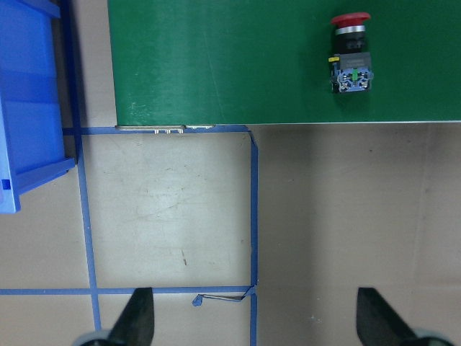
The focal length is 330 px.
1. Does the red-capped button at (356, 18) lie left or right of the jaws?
right
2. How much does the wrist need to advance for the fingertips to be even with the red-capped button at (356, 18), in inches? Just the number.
8.0
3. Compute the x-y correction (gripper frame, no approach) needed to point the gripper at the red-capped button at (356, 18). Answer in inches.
right: 4.4, then up: 7.7
